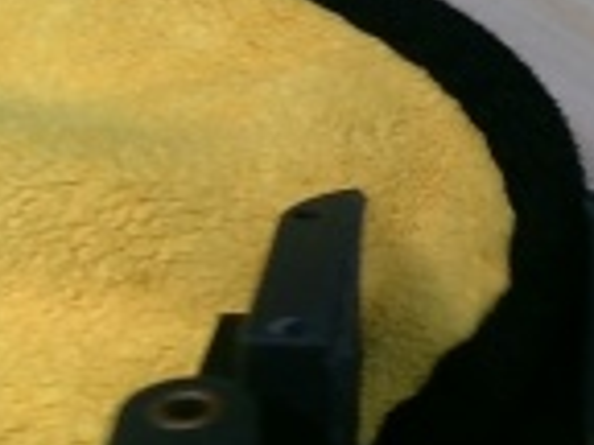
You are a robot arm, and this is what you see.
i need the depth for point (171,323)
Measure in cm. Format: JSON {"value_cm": 9.4}
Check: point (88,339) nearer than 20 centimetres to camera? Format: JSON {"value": true}
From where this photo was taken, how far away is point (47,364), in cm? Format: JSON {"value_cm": 9.4}
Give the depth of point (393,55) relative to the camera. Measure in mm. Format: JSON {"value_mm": 115}
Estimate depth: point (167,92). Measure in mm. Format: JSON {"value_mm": 116}
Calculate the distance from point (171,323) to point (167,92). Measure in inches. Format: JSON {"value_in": 1.4}
